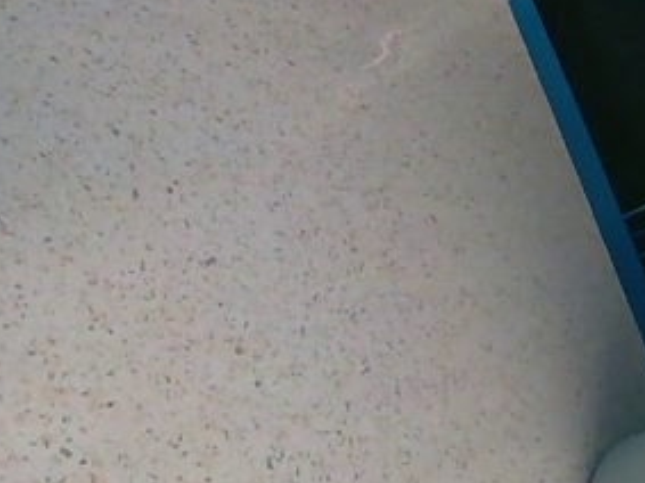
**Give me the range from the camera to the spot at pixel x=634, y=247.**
750 millimetres

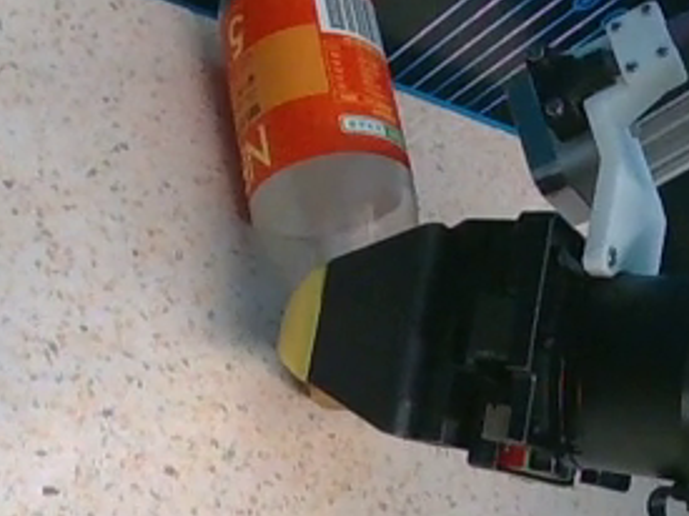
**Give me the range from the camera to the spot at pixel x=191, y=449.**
281 millimetres

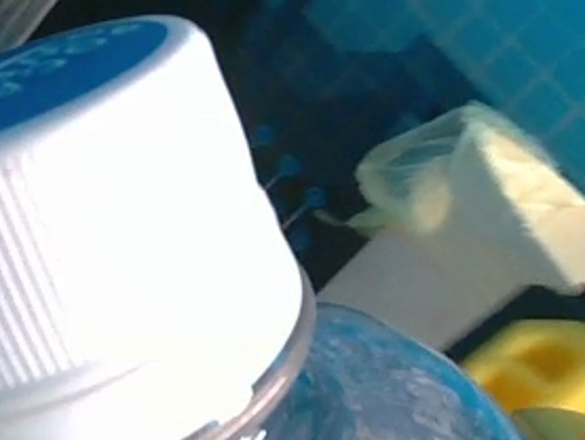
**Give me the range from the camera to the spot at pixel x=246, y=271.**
61 millimetres

